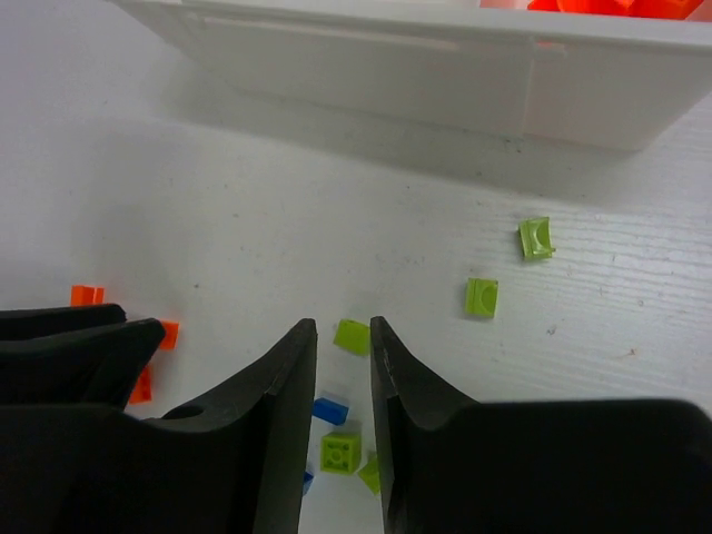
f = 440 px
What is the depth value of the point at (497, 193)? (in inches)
About 8.4 inches.
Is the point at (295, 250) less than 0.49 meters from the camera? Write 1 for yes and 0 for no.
1
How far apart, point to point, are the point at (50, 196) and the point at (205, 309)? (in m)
About 0.167 meters.
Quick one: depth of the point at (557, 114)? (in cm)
About 17.6 centimeters.
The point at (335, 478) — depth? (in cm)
About 22.0 centimeters.
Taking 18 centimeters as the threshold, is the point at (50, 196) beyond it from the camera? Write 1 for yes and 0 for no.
1
